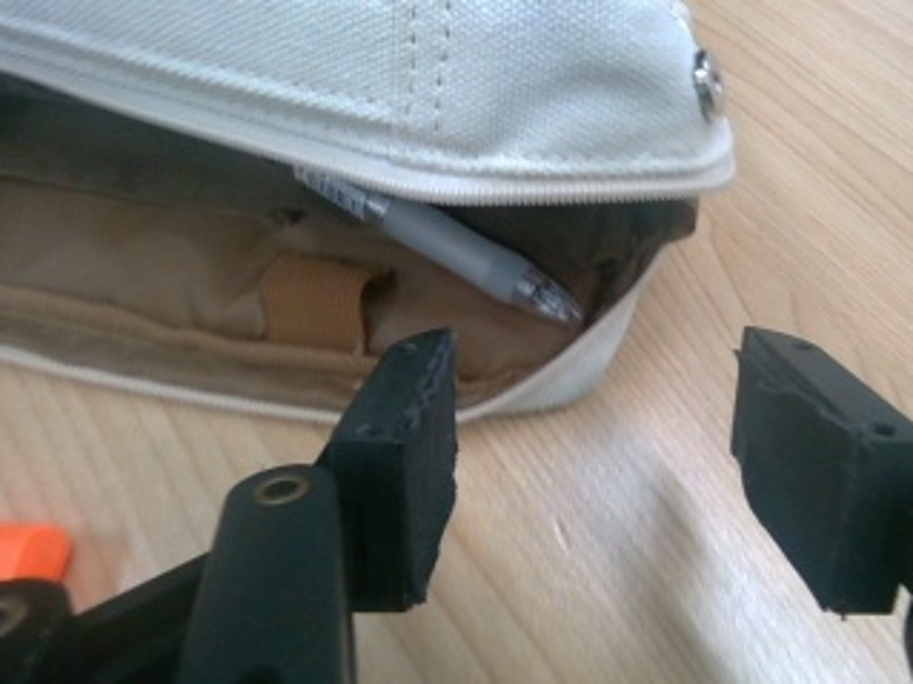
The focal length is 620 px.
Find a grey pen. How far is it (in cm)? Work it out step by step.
Position in the image: (453, 247)
Edges: (430, 260), (452, 220)
Size in the image = sqrt((452 - 430)**2 + (260 - 220)**2) = 46 px
True size ~ 1.1 cm
Distance from the camera = focal length * true size / size in the image = 620 * 1.1 / 46 = 14.8 cm
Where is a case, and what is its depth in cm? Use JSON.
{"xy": [367, 70], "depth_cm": 9.3}
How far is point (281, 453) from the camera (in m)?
0.14
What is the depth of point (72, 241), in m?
0.16
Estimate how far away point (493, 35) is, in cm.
8.8
